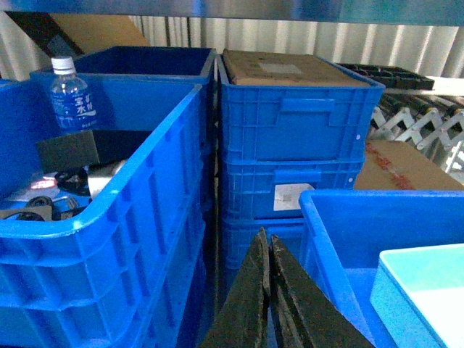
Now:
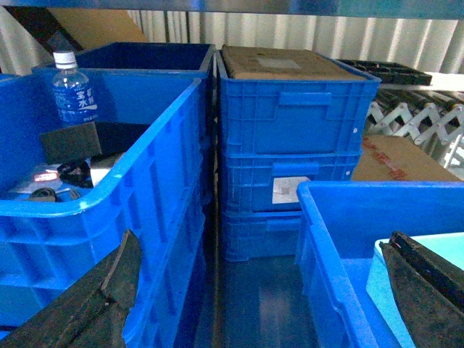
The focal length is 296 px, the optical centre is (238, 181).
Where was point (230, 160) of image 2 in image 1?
[231, 167]
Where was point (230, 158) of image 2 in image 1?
[231, 165]
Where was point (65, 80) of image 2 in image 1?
[63, 86]
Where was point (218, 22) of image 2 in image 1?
[219, 26]
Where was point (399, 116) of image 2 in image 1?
[402, 121]
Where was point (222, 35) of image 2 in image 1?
[223, 40]
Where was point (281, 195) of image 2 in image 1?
[283, 202]
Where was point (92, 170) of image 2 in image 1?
[89, 178]
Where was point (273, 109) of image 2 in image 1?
[275, 116]
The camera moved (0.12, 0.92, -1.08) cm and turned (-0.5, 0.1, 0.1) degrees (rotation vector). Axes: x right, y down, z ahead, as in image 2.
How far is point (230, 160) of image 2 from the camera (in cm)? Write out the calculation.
In image 1: (231, 167)
Lens distortion: small
Without the rotation = (231, 167) rotated by (0.5, -0.1, -0.1) degrees = (230, 164)
Parallax in y = 164 - 160 = 4 px, too small to triangulate
Estimated depth ≈ 62.6 cm
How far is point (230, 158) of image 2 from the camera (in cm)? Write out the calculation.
In image 1: (231, 165)
Lens distortion: small
Without the rotation = (231, 165) rotated by (0.5, -0.1, -0.1) degrees = (230, 162)
Parallax in y = 162 - 158 = 4 px, too small to triangulate
Estimated depth ≈ 62.4 cm
